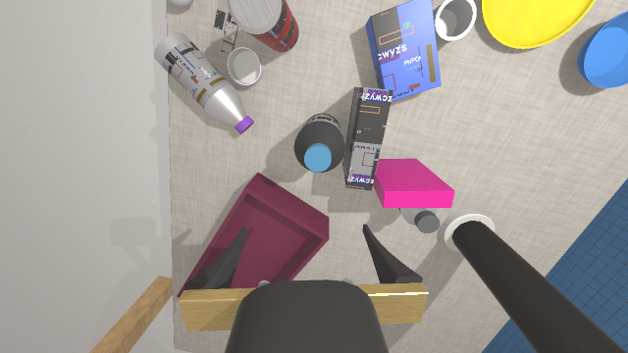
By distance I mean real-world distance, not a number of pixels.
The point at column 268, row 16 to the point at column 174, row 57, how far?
About 17.3 cm.
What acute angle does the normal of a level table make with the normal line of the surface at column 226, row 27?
About 0°.
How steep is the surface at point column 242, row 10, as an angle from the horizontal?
About 0°.
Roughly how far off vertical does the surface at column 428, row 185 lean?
About 0°.
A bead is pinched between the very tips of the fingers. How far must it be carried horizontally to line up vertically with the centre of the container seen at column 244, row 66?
About 16.4 cm.
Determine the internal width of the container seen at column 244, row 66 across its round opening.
About 4.8 cm.
